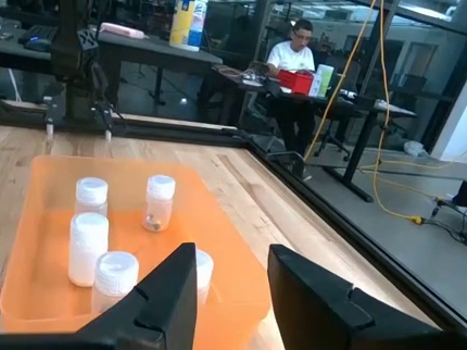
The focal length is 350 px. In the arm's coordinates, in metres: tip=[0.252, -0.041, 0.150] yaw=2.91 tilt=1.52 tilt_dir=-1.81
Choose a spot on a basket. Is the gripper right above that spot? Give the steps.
Basket: at (130, 237)
Spot straight below the gripper: below the image
Offset right in the image: about -0.070 m
Offset up in the image: about 0.260 m
Image right, in the arm's axes = (cos(yaw), sin(yaw)) = (cos(2.91), sin(2.91)) = (-0.973, 0.230)
Image up, in the arm's axes = (-sin(yaw), cos(yaw)) = (-0.230, -0.973)
Move = offset right * image right + offset up * image up = -0.070 * (-0.973, 0.230) + 0.260 * (-0.230, -0.973) = (0.008, -0.269) m
Goal = tip + move = (0.252, -0.041) + (0.008, -0.269) = (0.260, -0.310) m
Length of the move = sqrt(0.008^2 + (-0.269)^2) = 0.269 m
Lined up (within 0.02 m)? 0.269 >= 0.02, so no
